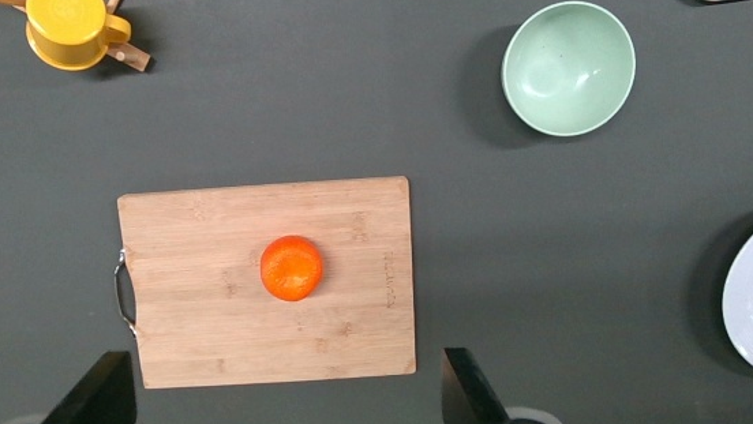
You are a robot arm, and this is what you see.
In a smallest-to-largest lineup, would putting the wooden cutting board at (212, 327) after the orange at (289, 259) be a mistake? No.
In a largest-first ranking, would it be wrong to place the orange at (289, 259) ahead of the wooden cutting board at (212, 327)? Yes.
